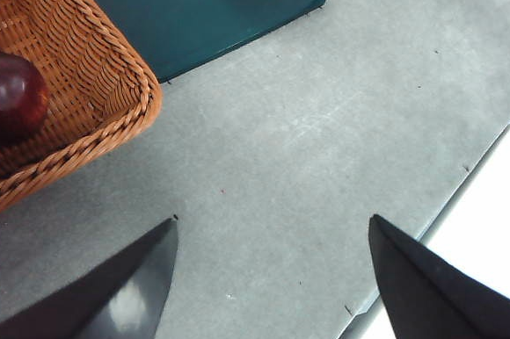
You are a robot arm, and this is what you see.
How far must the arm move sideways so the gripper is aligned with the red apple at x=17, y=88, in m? Left: 0.159 metres.
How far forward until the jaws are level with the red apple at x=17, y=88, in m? 0.134 metres.
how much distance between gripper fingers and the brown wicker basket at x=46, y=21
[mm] 287 millimetres.
